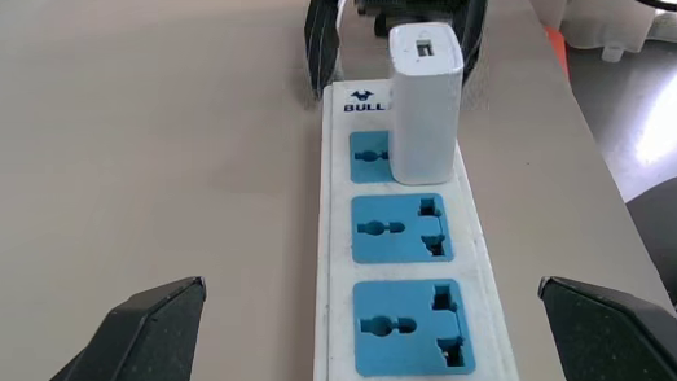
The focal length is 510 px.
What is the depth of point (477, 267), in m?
0.160
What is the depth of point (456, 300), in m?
0.151
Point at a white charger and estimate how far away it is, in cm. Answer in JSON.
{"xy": [423, 101], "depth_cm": 16.2}
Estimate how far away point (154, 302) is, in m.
0.082
